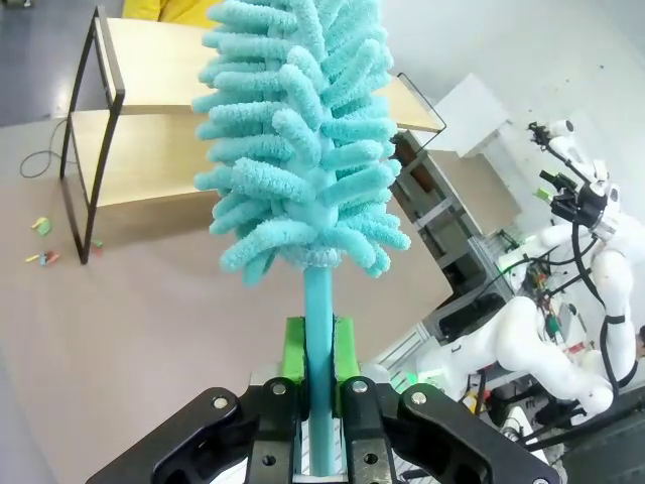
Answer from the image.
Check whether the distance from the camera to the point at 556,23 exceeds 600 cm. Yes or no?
no

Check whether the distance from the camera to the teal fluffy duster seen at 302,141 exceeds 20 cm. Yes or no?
no

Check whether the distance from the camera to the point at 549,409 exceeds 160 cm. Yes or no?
yes

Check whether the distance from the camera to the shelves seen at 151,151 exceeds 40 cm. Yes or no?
yes

